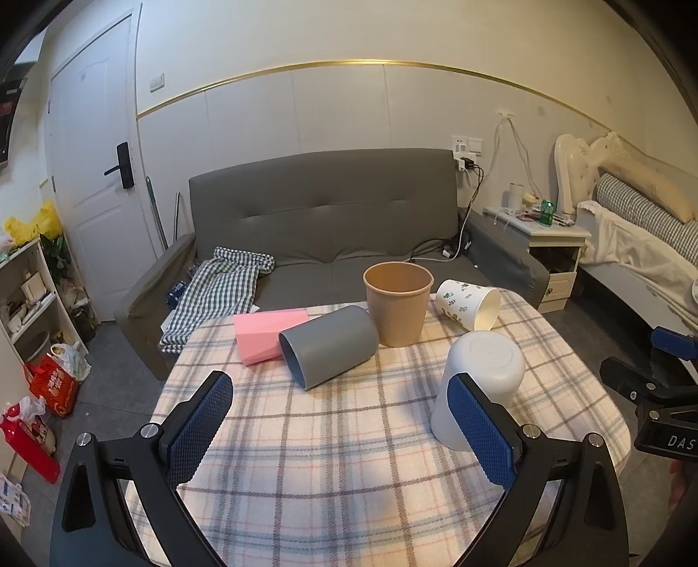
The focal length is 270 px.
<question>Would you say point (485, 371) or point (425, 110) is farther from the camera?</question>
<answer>point (425, 110)</answer>
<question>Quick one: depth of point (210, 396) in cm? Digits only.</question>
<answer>9</answer>
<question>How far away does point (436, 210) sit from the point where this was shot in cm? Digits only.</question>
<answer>105</answer>
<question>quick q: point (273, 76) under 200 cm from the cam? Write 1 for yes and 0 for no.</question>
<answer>1</answer>
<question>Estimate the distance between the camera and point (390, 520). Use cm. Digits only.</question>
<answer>16</answer>
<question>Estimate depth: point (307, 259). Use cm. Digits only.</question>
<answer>111</answer>
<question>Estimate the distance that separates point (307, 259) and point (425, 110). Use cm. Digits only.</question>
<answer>87</answer>
